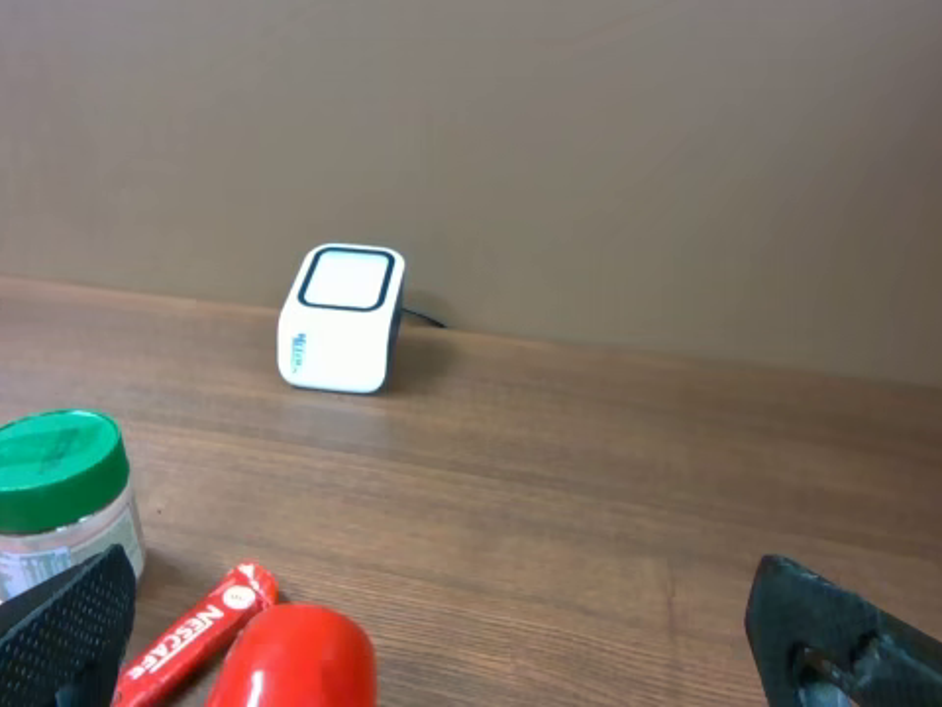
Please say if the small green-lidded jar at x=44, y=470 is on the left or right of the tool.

left

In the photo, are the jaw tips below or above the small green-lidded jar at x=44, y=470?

below

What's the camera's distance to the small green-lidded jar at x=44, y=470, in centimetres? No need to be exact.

28cm

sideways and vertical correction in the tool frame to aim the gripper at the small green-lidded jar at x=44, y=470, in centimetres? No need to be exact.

18cm to the left, 9cm down

